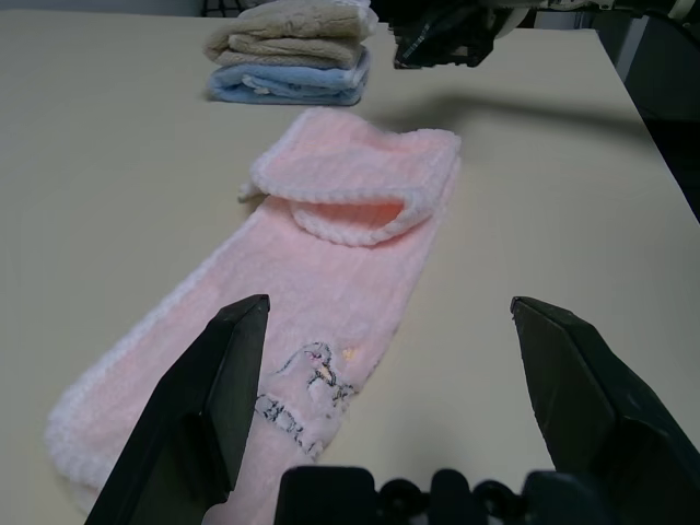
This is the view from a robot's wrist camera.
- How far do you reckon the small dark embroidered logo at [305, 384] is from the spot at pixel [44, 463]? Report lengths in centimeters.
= 11.5
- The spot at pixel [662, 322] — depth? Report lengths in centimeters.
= 23.7
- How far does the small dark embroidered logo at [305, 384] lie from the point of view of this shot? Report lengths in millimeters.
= 190
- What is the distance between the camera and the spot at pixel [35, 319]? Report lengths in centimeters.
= 24.3
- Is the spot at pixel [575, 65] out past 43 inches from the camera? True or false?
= False
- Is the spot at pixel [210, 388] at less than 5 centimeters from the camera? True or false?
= False
